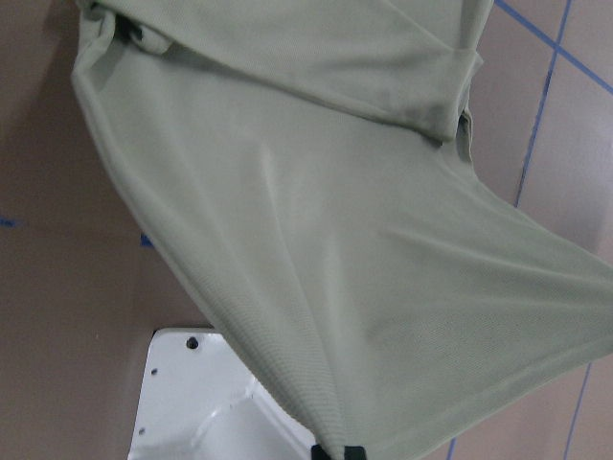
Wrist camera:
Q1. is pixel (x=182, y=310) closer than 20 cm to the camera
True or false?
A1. false

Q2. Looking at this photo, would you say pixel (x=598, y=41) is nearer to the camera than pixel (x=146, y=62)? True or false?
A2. false

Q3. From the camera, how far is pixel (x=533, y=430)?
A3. 85.9 cm

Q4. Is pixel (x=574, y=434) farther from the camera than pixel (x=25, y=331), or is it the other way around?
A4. pixel (x=574, y=434)

